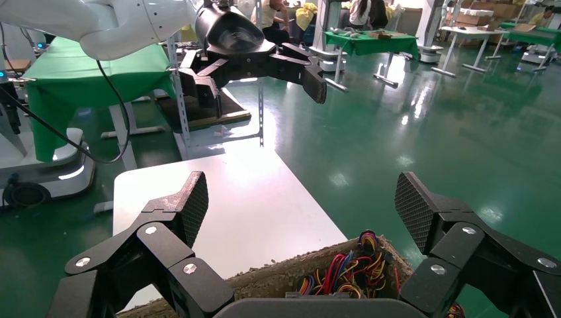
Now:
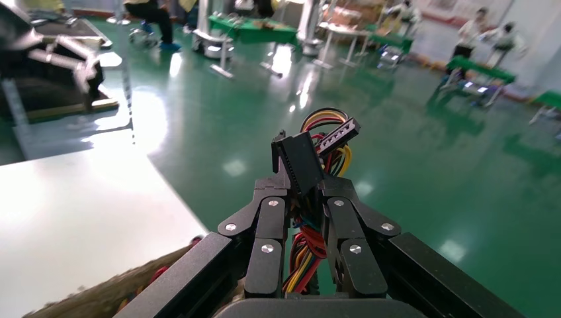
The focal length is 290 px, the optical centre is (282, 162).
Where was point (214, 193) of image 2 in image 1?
[329, 201]
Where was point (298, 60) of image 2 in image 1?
[414, 69]
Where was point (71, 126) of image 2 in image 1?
[217, 134]
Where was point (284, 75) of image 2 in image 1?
[399, 84]
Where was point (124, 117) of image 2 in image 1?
[256, 126]
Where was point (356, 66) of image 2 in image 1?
[487, 71]
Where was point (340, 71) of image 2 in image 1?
[465, 78]
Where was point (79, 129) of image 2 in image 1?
[222, 136]
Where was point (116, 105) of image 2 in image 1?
[249, 115]
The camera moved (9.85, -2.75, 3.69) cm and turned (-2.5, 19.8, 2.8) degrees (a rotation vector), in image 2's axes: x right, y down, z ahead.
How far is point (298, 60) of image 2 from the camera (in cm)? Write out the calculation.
Match in image 1: (414, 69)
Lens distortion: small
With the camera's turn undone = (414, 69) rotated by (2.5, -19.8, -2.8) degrees = (302, 60)
Disparity in x = 302 - 298 = 4 px, too small to triangulate
Depth ~ 484.6 cm
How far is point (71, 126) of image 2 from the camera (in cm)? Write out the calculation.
Match in image 1: (217, 134)
Lens distortion: small
With the camera's turn undone = (217, 134) rotated by (2.5, -19.8, -2.8) degrees = (95, 122)
Disparity in x = 95 - 71 = 24 px
Pixels from centre = 95 - 282 = -187 px
Depth = (focal length * move right - pixels from centre * move ahead) / disparity = (290 * 9.85 - (-187) * 3.69) / 24 = (2856.5 - (-690.03)) / 24 = 3546.53 / 24 = 147.8 cm
